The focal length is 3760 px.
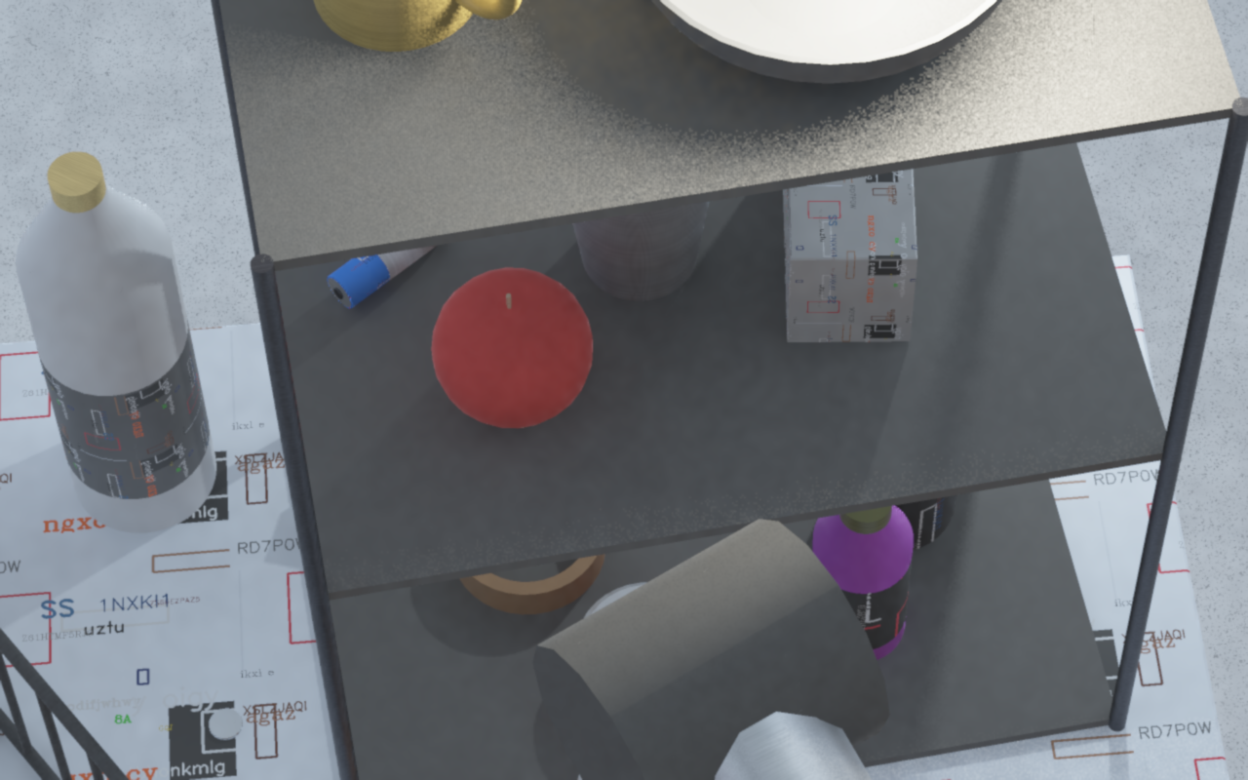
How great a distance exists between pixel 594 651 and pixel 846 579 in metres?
0.65

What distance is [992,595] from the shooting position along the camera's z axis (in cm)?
224.3

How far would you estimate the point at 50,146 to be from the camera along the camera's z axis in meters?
3.34

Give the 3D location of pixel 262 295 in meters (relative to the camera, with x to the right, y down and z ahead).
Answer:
(-0.161, -0.042, 1.672)

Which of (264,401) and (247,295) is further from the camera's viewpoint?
(247,295)

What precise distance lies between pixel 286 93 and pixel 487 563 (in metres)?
0.32

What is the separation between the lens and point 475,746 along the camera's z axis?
219.4cm

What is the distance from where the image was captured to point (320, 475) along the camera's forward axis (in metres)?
1.95

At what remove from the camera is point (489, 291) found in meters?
1.92

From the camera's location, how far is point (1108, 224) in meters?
3.28

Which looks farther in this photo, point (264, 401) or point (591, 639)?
point (264, 401)

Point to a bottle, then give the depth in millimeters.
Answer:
(116, 351), 2117 millimeters

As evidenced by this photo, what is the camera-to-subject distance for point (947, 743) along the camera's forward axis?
219.1 centimetres

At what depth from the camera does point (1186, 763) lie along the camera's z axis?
219.0 centimetres

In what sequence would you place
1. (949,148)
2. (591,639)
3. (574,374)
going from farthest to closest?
(574,374) → (949,148) → (591,639)

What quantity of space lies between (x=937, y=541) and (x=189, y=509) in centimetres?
45.3

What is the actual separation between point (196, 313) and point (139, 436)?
1054 mm

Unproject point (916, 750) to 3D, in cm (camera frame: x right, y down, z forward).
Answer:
(17.0, 21.0, 218.9)
